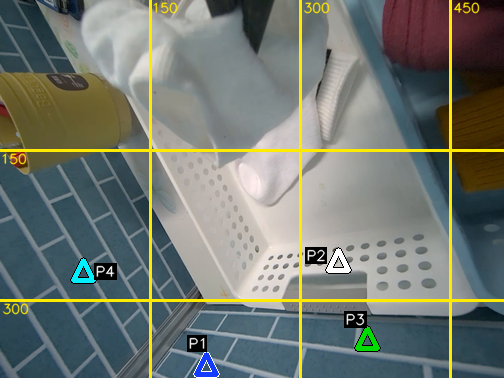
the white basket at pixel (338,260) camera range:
22 centimetres
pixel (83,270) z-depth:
38 centimetres
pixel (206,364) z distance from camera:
33 centimetres
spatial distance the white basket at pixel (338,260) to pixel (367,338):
10 centimetres
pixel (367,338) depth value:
25 centimetres
